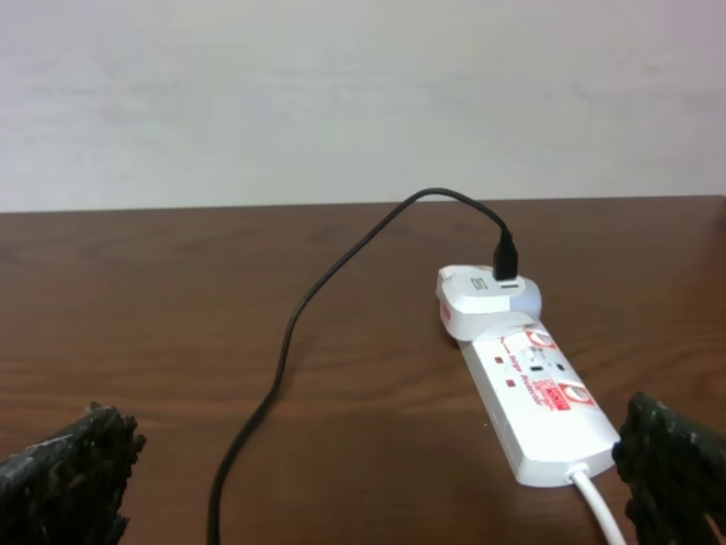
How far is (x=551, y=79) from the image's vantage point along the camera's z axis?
1.891 ft

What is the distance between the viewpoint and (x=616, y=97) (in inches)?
23.42

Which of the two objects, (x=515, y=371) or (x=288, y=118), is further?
(x=288, y=118)

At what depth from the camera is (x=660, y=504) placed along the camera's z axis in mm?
77

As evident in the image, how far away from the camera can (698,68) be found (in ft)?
1.920

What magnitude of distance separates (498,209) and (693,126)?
27.9cm

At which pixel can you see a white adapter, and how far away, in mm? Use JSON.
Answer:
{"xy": [474, 294], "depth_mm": 347}

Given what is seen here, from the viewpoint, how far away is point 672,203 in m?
0.630

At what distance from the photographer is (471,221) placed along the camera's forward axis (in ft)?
1.893

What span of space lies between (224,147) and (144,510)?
0.423 m

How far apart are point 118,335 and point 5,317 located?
0.357 feet

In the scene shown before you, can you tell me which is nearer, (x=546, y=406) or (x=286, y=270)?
(x=546, y=406)

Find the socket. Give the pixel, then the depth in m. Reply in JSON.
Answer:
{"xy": [534, 394], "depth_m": 0.302}

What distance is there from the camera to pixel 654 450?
0.262ft

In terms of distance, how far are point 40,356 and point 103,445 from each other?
0.347 metres

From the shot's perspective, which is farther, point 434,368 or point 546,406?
point 434,368

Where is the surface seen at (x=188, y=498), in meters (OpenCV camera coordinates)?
(-0.096, 0.124, 0.269)

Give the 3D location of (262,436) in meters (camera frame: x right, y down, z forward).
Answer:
(-0.063, 0.102, 0.306)

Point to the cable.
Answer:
(283, 348)

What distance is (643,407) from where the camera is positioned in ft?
0.280
